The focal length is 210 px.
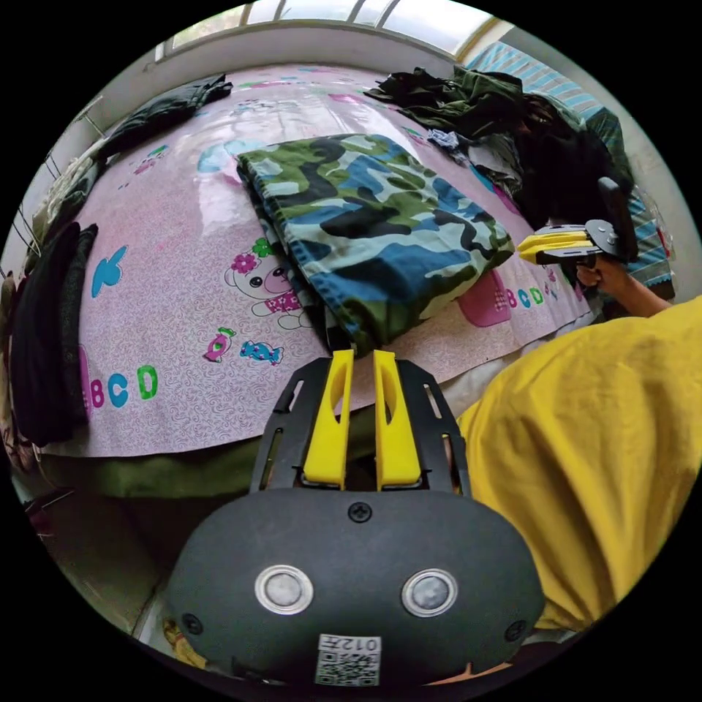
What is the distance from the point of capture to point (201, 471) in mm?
199

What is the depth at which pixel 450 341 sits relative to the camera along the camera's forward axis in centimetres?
30.8

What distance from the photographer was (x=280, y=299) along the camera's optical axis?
25.8 centimetres

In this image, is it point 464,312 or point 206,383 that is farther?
point 464,312

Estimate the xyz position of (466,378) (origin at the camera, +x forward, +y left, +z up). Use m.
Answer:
(0.309, -0.186, -0.035)

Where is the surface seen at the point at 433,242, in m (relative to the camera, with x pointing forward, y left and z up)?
(0.241, -0.109, 0.156)

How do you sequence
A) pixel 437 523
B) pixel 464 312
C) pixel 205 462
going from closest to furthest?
pixel 437 523 < pixel 205 462 < pixel 464 312

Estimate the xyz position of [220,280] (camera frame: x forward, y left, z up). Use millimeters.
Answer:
(238, 185, 106)

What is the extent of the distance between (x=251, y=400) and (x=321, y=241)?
0.202 m

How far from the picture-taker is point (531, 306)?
0.391m

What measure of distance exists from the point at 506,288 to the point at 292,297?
17.75 inches

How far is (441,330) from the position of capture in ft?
1.007

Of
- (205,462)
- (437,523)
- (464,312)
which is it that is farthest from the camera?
(464,312)

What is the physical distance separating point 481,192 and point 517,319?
0.440 metres

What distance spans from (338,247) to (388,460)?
0.214m

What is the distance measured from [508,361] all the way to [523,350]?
0.247 ft

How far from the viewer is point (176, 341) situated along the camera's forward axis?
207mm

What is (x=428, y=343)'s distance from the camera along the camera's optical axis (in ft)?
0.969

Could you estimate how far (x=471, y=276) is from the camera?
10.03 inches

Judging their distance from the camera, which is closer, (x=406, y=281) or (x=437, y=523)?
(x=437, y=523)

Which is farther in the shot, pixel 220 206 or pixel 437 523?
pixel 220 206

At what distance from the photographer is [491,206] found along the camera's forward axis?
439 millimetres

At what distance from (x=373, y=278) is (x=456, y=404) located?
233 millimetres
